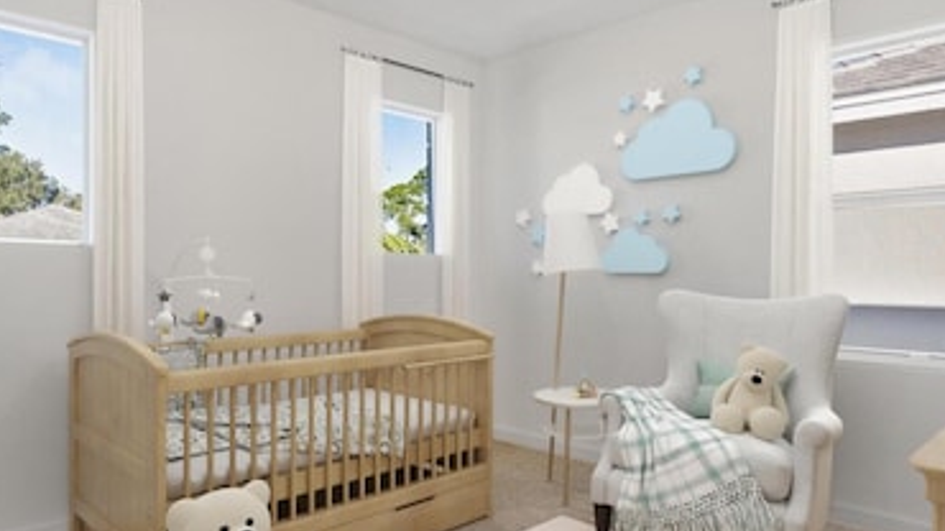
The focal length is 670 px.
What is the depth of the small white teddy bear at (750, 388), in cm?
254.1
